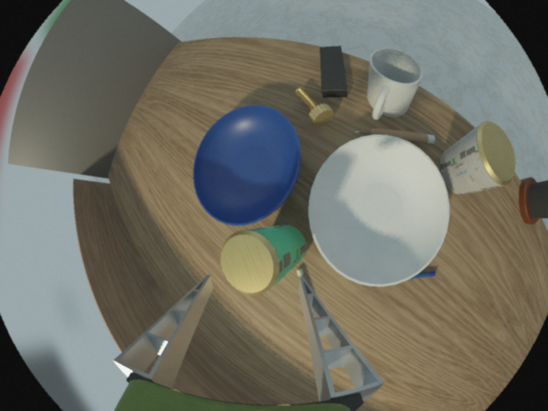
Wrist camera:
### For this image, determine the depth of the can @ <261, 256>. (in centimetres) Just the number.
16.0

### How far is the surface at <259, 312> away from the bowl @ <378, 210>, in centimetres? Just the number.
25.9

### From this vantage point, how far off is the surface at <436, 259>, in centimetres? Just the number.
18.8

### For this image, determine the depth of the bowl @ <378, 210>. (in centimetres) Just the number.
22.6

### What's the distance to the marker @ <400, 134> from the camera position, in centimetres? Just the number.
20.7

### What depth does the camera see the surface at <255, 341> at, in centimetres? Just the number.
28.9

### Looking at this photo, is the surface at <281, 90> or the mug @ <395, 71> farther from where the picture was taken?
surface at <281, 90>

